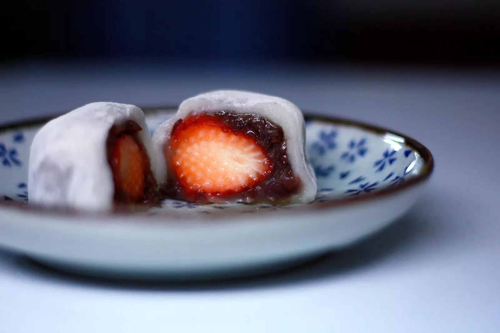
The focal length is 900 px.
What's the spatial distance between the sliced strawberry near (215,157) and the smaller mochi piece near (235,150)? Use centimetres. 0.6 cm
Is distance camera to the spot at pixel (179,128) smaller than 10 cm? No
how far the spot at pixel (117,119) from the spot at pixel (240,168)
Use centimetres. 4.2 cm
